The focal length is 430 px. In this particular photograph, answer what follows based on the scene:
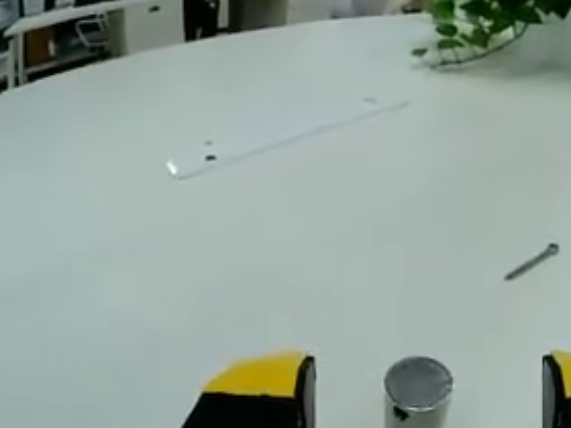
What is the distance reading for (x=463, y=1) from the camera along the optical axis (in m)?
0.637

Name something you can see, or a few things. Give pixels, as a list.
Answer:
- thin wire cotter pin [531, 263]

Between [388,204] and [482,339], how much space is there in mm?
135

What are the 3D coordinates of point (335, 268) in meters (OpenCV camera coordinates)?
(0.029, 0.032, 0.256)

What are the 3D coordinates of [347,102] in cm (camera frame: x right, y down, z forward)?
(7.1, -13.1, 49.8)

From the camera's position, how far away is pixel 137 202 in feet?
1.095

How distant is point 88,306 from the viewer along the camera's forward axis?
0.785 feet

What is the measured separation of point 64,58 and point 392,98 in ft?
14.944

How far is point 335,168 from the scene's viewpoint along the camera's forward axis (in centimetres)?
36.1

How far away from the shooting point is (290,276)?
253 mm

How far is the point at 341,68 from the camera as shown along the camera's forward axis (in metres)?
0.638

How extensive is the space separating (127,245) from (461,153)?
0.967ft

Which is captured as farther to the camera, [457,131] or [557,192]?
[457,131]

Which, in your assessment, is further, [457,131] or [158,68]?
[158,68]

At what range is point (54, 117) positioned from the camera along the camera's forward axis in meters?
0.535

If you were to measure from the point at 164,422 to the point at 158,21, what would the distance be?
2711 millimetres

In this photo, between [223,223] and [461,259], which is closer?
[461,259]

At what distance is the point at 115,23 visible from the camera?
2.566m
